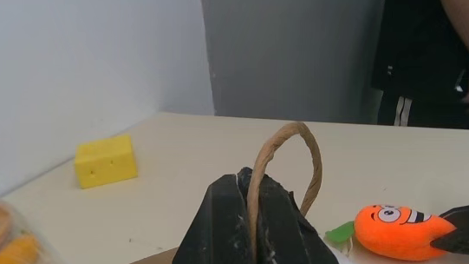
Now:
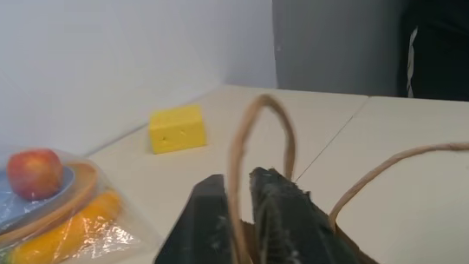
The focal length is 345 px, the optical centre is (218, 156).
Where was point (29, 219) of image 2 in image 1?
out of view
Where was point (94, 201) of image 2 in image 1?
[4, 249]
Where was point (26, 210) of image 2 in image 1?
out of view
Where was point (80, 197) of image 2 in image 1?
out of view
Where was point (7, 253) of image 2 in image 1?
out of view
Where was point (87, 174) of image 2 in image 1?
out of view
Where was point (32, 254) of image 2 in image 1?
out of view
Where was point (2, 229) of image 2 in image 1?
out of view
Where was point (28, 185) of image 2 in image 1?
out of view
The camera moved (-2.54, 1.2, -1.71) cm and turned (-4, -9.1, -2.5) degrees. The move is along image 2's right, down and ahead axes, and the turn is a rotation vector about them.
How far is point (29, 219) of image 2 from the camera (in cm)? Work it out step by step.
Same point in image 1: out of view, so can't triangulate
Depth ≈ 41.4 cm
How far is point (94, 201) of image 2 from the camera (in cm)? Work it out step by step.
Same point in image 1: (4, 249)
Lens distortion: too large to triangulate
Depth ≈ 46.5 cm
